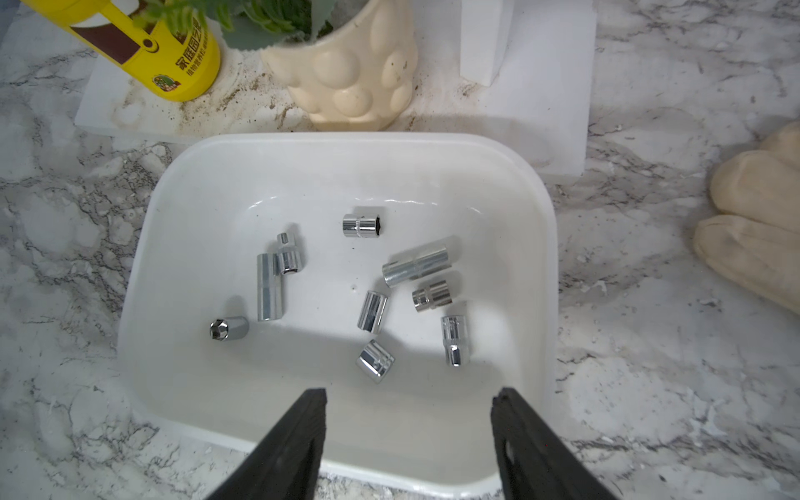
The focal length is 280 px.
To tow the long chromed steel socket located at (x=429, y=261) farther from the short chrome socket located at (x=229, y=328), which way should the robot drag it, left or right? right
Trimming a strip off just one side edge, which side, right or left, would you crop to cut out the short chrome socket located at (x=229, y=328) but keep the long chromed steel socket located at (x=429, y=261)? left
